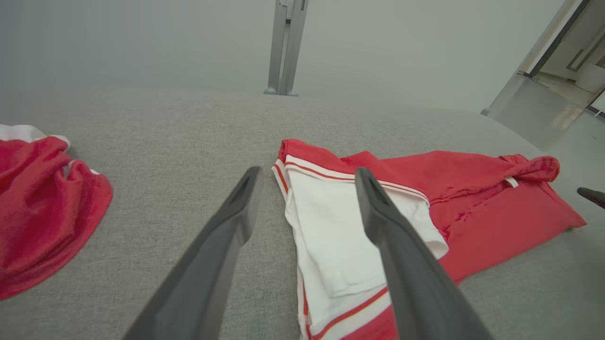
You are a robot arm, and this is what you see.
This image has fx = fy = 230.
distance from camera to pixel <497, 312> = 202 mm
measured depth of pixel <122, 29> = 533 mm
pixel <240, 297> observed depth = 169 mm
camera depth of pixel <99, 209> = 190 mm
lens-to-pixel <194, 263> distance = 62 mm
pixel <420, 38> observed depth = 737 mm
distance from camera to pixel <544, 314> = 211 mm
